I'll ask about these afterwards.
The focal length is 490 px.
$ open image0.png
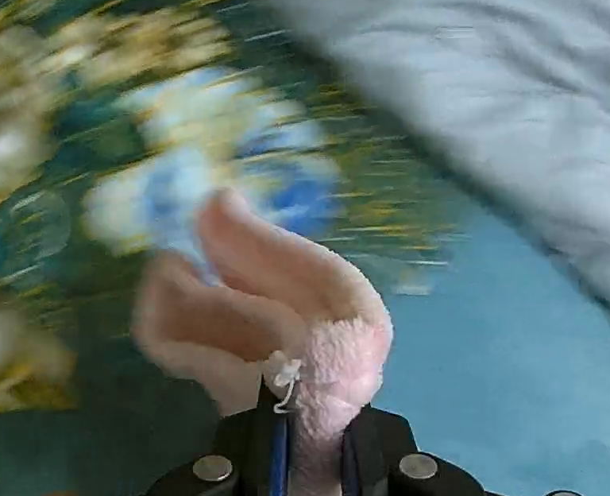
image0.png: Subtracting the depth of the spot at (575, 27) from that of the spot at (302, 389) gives -36.2 cm.
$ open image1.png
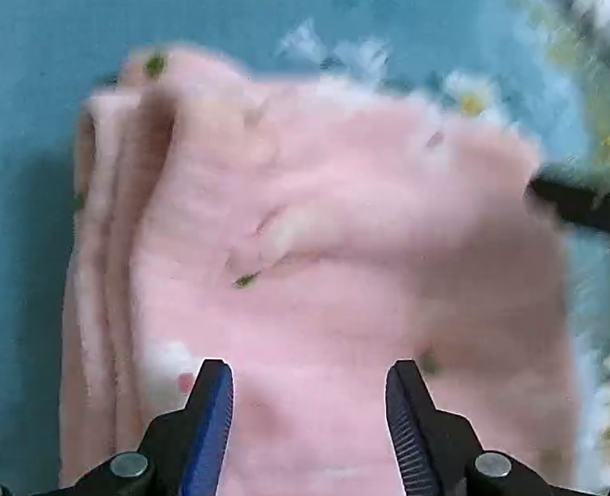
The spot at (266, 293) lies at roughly 18.9 cm from the camera.
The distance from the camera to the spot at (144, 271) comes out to 15.6 cm.
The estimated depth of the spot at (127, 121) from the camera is 16.7 cm.
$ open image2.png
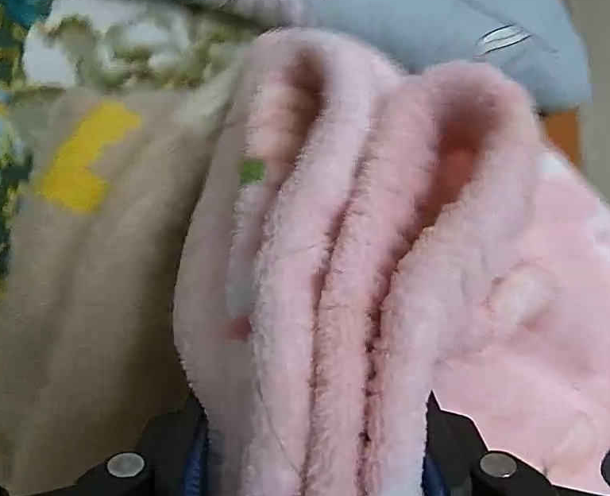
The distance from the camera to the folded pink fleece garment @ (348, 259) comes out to 9.3 cm.
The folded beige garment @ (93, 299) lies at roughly 12.9 cm from the camera.
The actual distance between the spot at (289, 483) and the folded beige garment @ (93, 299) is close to 8.0 cm.
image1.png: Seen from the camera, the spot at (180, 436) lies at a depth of 8.7 cm.
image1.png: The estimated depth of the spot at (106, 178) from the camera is 16.4 cm.
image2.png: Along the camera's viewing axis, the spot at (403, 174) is 9.8 cm out.
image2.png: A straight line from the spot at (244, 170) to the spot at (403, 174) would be 3.5 cm long.
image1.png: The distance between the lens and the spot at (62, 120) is 20.2 cm.
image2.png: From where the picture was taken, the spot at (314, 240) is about 9.4 cm away.
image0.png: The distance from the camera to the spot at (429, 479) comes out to 7.1 cm.
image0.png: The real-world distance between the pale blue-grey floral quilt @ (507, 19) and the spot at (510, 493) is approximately 45.8 cm.
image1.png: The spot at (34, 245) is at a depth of 19.0 cm.
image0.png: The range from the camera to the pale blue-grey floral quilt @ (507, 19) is 44.6 cm.
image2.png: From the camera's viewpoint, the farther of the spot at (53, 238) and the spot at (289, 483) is the spot at (53, 238).
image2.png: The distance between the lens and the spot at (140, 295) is 13.1 cm.
